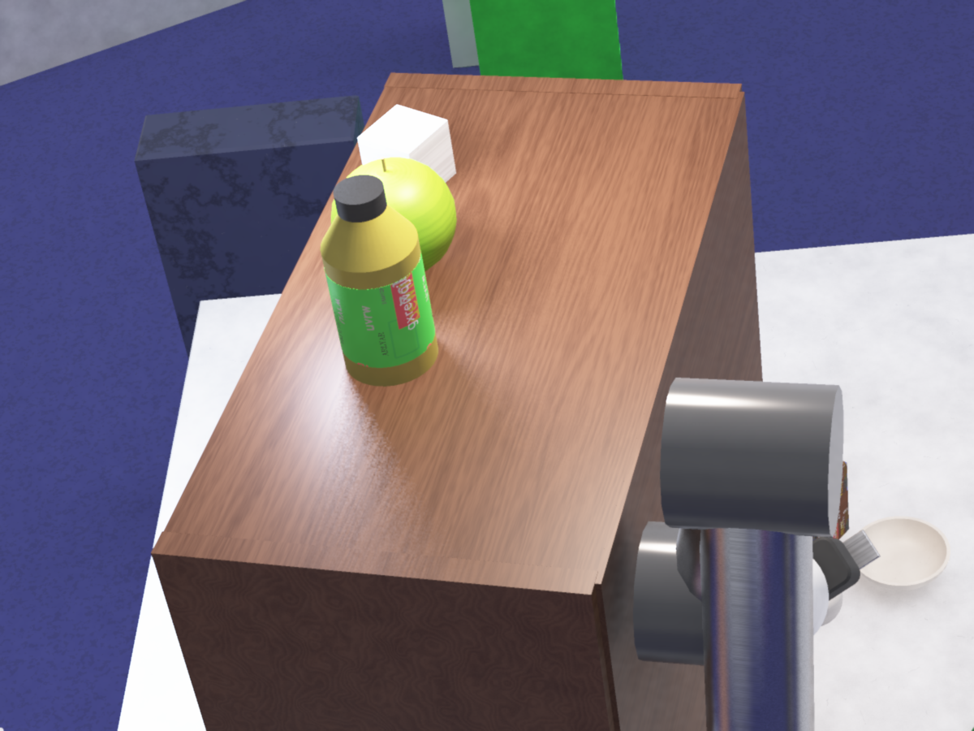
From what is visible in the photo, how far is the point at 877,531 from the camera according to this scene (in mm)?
1917

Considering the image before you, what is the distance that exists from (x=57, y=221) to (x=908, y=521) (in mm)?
2433

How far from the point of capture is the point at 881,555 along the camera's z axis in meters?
1.910

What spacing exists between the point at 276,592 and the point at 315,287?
0.830ft

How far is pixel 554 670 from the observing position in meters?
1.274

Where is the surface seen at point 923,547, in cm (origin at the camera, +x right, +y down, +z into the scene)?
(36.7, 15.3, 190.8)

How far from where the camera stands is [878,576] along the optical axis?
1892 mm

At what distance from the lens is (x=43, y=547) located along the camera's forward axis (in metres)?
3.385

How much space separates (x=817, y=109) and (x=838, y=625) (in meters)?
2.266

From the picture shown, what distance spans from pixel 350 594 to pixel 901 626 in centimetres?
71.5

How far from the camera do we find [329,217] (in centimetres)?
152.7

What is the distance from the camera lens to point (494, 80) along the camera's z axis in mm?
1630

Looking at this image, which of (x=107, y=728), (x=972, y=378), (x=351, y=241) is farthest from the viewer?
(x=107, y=728)

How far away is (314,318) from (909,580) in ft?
2.201

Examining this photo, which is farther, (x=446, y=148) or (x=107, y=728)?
(x=107, y=728)

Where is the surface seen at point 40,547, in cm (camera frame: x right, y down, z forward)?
(-66.7, 27.2, 338.4)

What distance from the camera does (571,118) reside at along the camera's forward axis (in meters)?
1.580

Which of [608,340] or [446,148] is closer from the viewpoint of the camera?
[608,340]

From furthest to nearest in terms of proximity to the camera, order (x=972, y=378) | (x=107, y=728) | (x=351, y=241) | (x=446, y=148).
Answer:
(x=107, y=728)
(x=972, y=378)
(x=446, y=148)
(x=351, y=241)

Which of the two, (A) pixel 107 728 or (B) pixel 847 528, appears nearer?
(B) pixel 847 528

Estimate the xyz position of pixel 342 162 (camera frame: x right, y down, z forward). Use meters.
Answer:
(-0.189, -0.265, 2.966)

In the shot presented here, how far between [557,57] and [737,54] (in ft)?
1.295

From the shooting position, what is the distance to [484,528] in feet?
4.187
